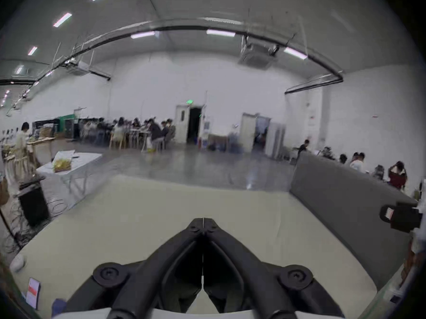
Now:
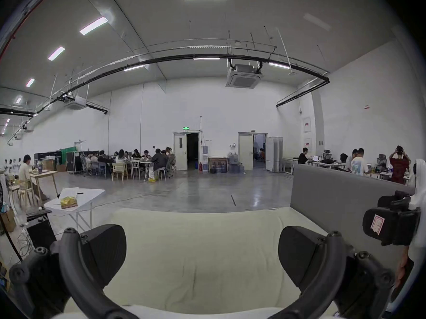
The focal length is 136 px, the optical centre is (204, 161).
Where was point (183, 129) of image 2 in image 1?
[187, 103]
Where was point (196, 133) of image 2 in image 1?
[199, 108]
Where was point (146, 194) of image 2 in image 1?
[143, 164]
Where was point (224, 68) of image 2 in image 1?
[238, 46]
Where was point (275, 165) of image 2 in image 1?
[274, 152]
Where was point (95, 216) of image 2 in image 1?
[89, 183]
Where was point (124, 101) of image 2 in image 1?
[129, 69]
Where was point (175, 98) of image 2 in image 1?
[182, 70]
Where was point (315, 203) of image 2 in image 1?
[316, 193]
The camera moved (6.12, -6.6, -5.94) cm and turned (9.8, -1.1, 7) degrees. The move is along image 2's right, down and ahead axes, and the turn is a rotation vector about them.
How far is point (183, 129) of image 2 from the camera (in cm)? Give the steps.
Match in image 1: (187, 103)
Lens distortion: small
With the camera's turn undone = (187, 103) rotated by (-9.8, 1.1, -7) degrees = (185, 131)
Shift in x = 185 − 183 = 2 px, too small to triangulate
Depth by eye ≈ 720.9 cm
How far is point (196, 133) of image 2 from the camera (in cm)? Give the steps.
Match in image 1: (199, 108)
Lens distortion: small
With the camera's turn undone = (199, 108) rotated by (-9.8, 1.1, -7) degrees = (197, 134)
Shift in x = 197 − 196 = 1 px, too small to triangulate
Depth by eye ≈ 727.9 cm
